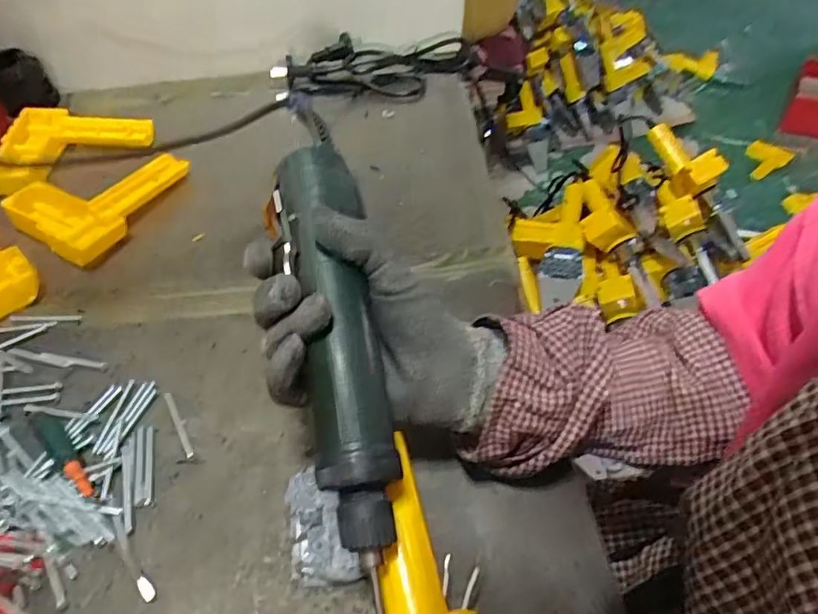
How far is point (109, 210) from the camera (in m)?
0.51
